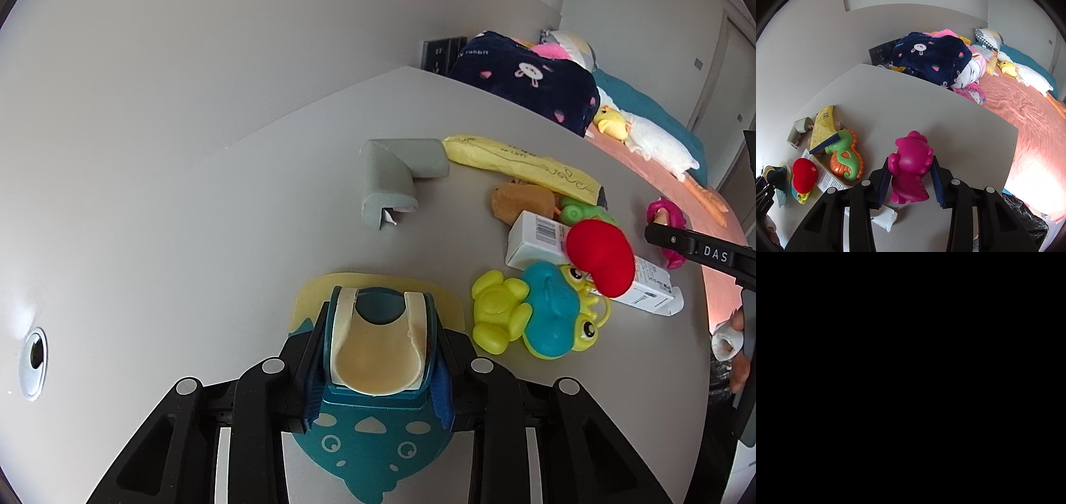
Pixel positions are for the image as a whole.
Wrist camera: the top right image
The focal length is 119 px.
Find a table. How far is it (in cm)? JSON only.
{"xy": [930, 116], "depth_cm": 17.1}
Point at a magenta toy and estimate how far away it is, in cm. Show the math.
Pixel: (911, 164)
Endpoints: (888, 167), (930, 167)
Span in pixels = 930 - 888 = 42 px
Real span ≈ 3.5 cm
Depth = focal length × real span / span in pixels = 119 × 3.5 / 42 = 9.9 cm
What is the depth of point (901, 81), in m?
0.231
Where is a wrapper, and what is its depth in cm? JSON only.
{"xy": [822, 127], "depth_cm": 12.4}
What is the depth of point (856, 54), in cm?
31.2
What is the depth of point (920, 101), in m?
0.192
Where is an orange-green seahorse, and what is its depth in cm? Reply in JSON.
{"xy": [847, 155], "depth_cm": 12.2}
